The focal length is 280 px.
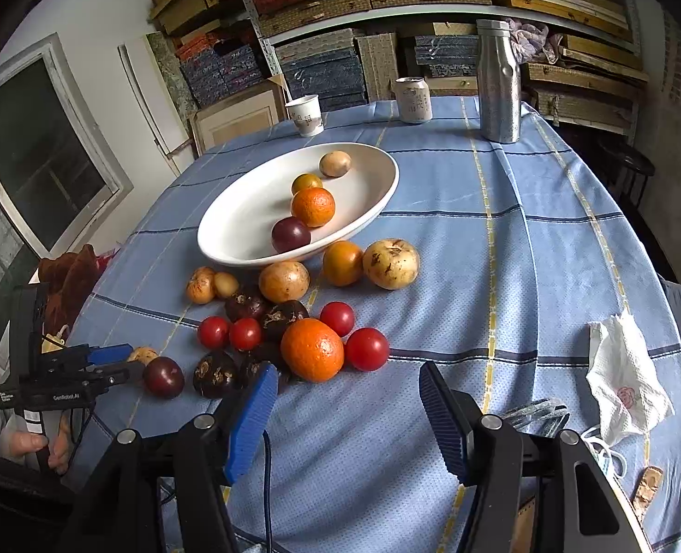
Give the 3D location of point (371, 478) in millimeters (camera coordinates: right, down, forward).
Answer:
(18, 124, 142)

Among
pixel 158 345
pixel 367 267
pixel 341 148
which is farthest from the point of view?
pixel 341 148

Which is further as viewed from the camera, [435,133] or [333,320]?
[435,133]

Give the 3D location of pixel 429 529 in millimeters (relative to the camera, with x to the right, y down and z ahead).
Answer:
(50, 144, 109)

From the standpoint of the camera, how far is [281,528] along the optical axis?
0.128 m

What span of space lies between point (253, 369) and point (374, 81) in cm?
141.1

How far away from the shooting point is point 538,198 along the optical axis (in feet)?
0.873

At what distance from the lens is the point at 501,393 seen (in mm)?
152

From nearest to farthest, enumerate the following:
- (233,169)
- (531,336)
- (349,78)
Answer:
(531,336) → (233,169) → (349,78)

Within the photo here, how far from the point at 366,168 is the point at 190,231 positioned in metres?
0.293

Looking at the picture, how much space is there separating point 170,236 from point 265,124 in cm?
112.1

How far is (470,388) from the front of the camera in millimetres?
158

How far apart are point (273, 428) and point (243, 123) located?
1.532 metres

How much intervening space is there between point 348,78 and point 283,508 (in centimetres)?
151.7

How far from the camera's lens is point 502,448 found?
0.056 metres

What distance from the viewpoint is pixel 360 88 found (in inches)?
46.63

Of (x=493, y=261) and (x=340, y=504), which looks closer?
(x=340, y=504)

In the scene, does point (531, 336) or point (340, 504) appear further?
point (531, 336)

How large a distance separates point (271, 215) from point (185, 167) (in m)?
1.523

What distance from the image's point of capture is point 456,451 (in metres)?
0.066

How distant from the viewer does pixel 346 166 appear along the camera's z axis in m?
0.363

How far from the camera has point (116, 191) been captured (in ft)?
3.700

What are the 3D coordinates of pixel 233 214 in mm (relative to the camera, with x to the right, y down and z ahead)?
(-150, -88, 372)
